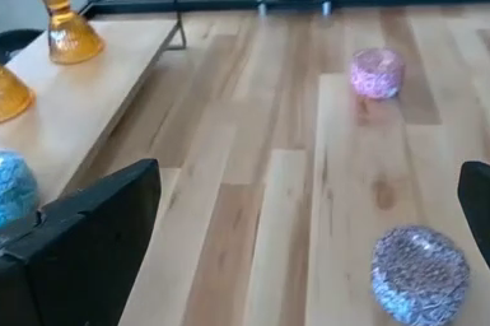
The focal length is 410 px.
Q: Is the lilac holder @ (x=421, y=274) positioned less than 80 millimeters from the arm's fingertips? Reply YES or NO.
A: NO
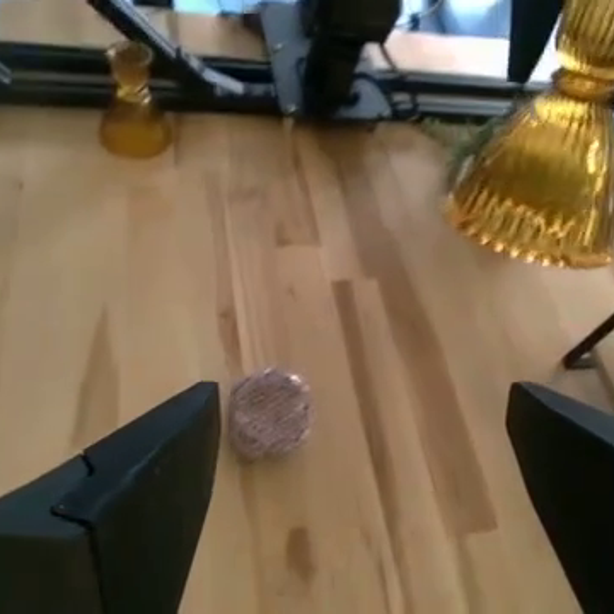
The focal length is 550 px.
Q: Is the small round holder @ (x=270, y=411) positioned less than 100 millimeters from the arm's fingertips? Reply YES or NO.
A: NO
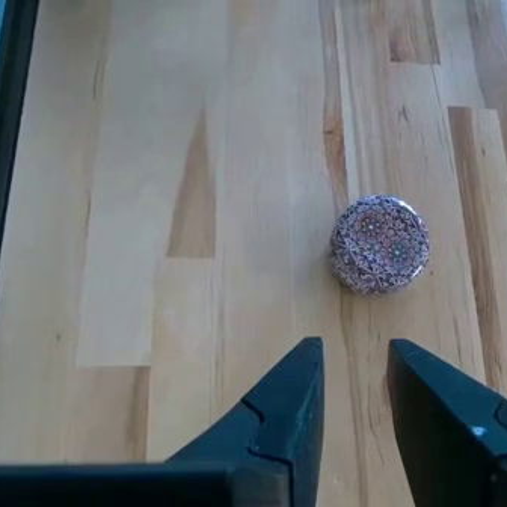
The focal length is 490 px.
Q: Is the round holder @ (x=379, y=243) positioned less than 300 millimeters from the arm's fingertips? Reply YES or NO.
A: YES
